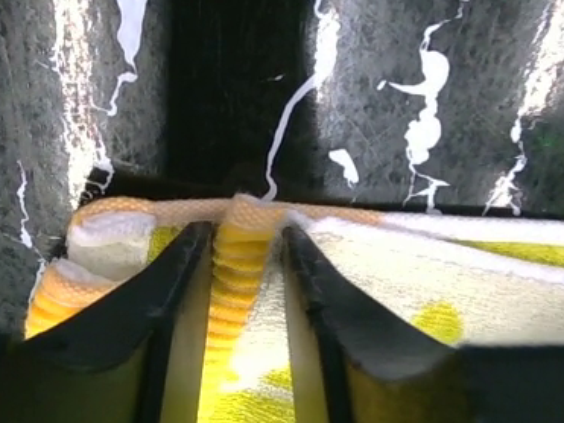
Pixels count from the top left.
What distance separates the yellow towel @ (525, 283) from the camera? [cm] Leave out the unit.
16.2
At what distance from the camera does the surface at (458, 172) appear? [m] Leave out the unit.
0.149
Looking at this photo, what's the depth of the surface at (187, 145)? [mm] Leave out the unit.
138
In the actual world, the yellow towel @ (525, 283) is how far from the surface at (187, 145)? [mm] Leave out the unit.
97
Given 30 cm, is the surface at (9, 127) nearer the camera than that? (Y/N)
Y
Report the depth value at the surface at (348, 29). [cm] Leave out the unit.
12.7
